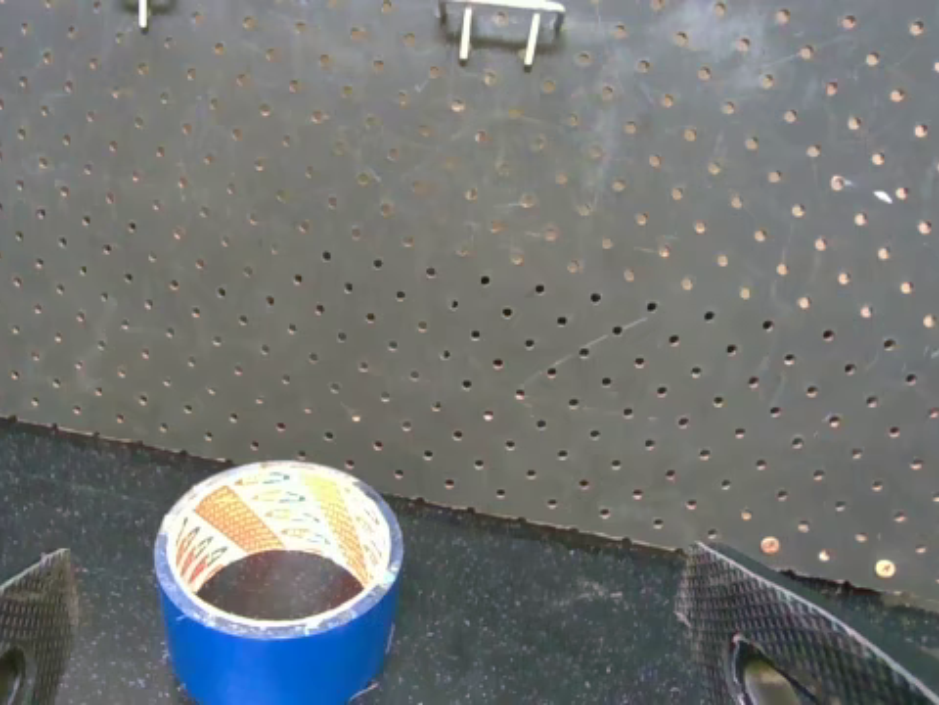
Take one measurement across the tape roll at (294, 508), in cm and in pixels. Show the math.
Physical size ≈ 8.2 cm
Edges: (159, 583), (398, 583)
Size in pixels = 398 − 159 = 239 px
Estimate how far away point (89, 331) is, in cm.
35.0
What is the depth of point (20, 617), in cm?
8.1
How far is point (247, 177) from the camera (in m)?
0.32
